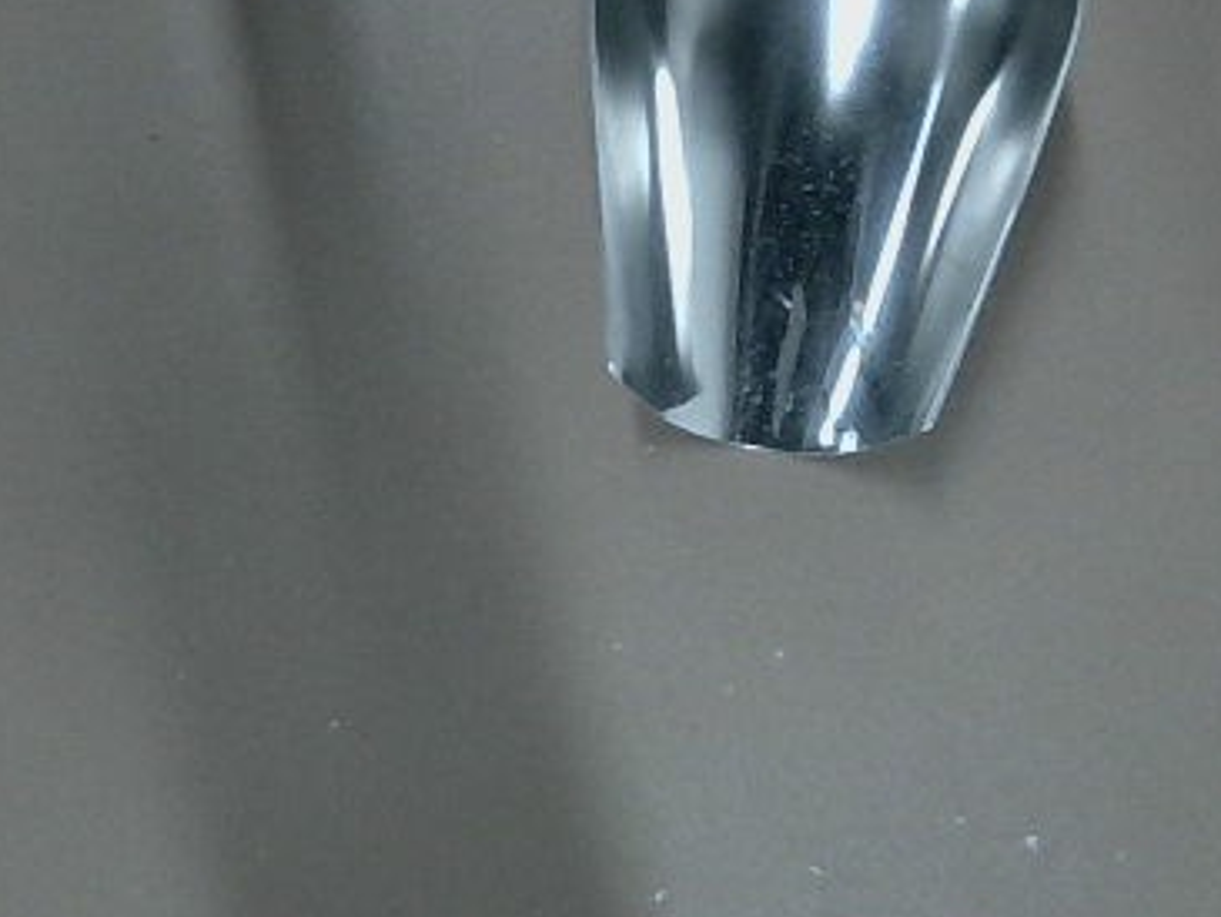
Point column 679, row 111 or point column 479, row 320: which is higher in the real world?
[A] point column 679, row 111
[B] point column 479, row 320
A
